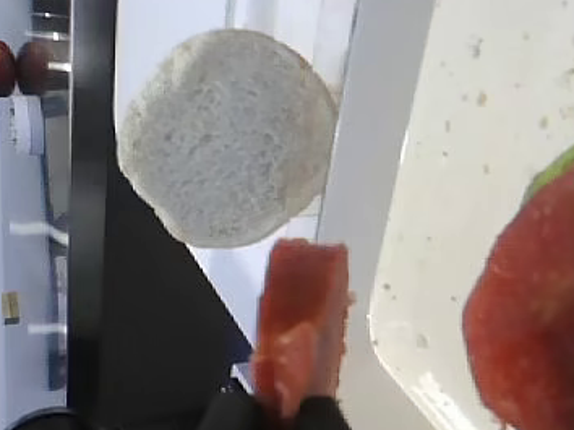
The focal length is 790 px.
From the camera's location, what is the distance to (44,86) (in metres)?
1.11

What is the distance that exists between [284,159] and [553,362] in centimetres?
16.2

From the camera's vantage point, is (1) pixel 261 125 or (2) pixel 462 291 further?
(1) pixel 261 125

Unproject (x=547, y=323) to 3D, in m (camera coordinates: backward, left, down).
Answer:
(-0.178, -0.058, 0.024)

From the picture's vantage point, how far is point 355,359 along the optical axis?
0.31 m

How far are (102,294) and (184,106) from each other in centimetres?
61.1

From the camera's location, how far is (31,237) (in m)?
1.57

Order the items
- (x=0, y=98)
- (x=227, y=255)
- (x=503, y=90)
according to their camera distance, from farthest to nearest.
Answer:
(x=0, y=98) → (x=227, y=255) → (x=503, y=90)

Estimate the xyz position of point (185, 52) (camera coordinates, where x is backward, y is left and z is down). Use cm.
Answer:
(-29.2, 3.7, -5.9)

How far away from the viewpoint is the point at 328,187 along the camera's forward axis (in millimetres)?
291

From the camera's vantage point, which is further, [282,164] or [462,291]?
[282,164]

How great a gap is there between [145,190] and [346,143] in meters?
0.08

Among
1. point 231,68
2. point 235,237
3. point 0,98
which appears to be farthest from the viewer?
point 0,98

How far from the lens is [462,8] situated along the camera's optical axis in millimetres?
254

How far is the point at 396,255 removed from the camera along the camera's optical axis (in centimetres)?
29.6

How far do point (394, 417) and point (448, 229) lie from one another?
73mm

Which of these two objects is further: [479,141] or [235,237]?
[235,237]

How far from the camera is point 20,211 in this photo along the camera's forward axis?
61.03 inches

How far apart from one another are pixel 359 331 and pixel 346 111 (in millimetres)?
90

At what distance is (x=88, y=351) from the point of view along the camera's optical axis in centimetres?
89.7

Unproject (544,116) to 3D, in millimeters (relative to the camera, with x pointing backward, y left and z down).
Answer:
(-222, -71, -27)

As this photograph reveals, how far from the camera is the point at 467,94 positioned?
0.25 meters

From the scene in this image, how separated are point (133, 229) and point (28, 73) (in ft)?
1.40
